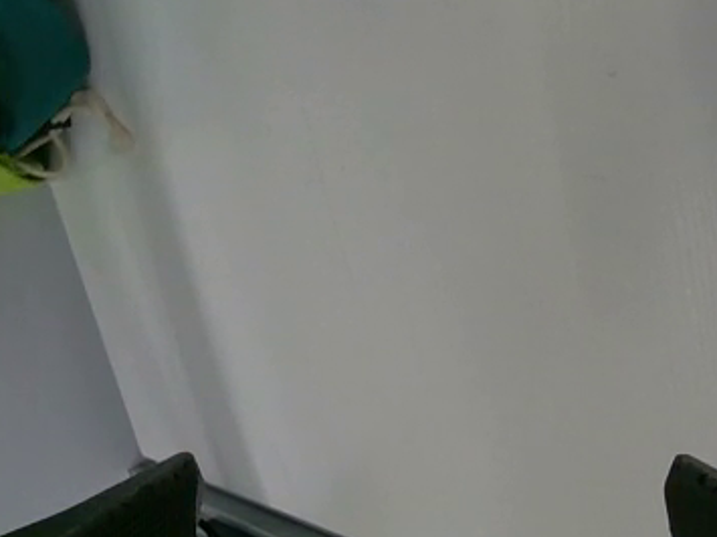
**Question:** in the picture how much farther away the spot at pixel [87, 261] is than the spot at pixel [283, 95]
**Answer:** The spot at pixel [87, 261] sits 36.0 centimetres further back.

**Question:** Based on this photo, what's the distance between the spot at pixel [41, 95] and the spot at pixel [283, 95]?
**Answer:** I get 25.3 centimetres.

**Question:** How far is the spot at pixel [291, 85] to the spot at pixel [336, 223]?
**Answer:** Around 7.5 centimetres, point to point.

